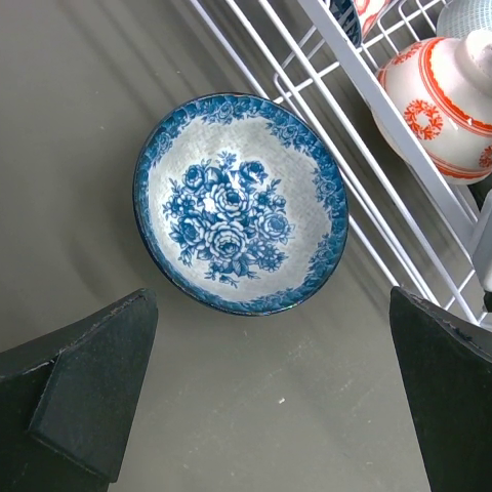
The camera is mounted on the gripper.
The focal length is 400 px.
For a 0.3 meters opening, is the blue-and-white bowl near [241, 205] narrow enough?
yes
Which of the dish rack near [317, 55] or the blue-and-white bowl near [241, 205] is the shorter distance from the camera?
Closer: the blue-and-white bowl
